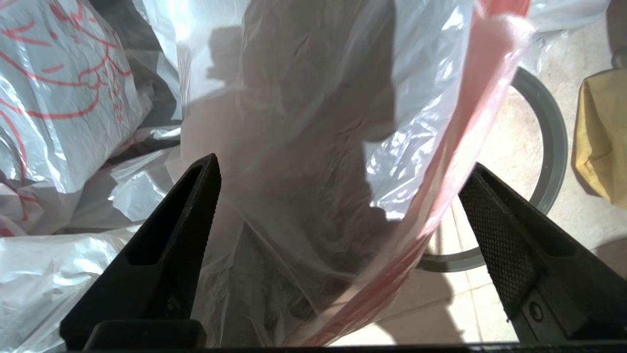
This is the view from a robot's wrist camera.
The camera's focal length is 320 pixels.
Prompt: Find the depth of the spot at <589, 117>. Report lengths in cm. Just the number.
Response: 35.4

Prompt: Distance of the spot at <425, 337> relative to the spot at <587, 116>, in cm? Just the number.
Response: 33.6

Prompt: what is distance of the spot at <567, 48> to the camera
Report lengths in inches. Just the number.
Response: 13.6

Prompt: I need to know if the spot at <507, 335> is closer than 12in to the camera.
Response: No.

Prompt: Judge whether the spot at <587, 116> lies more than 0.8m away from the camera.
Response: No.

